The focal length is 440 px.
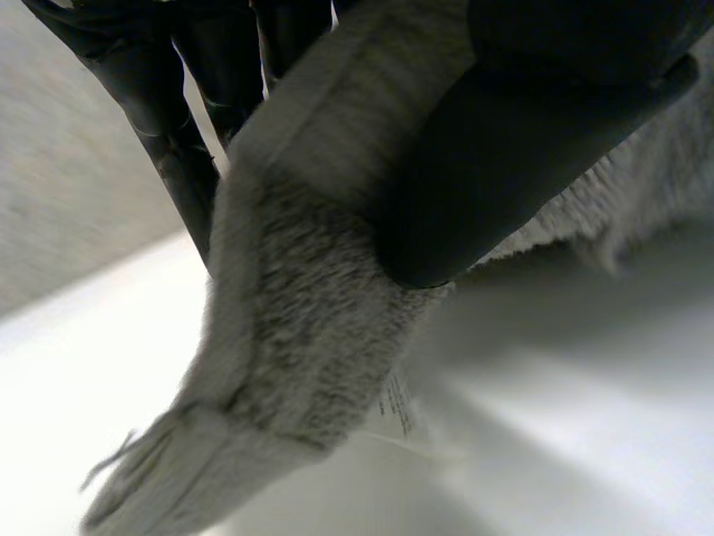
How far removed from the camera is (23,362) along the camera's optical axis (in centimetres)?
34.8

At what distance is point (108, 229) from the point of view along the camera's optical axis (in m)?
0.525

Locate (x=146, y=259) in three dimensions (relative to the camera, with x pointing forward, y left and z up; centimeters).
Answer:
(50.1, 24.3, 1.4)

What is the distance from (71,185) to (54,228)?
2.07 inches

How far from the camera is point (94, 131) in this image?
497 millimetres

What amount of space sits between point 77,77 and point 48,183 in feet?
0.399

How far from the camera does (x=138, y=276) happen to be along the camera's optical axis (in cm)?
45.2

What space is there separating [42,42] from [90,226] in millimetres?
196

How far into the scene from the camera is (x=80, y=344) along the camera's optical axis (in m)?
0.343

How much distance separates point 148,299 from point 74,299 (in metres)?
0.140

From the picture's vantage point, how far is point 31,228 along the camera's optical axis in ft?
1.594

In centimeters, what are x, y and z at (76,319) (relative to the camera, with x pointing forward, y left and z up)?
(39.8, 25.8, -4.4)

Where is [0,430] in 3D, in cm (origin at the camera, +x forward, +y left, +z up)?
(26.6, 21.9, -9.7)

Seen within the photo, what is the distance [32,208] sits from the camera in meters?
0.483

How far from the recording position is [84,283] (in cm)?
50.4

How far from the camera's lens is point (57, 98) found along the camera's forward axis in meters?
0.473
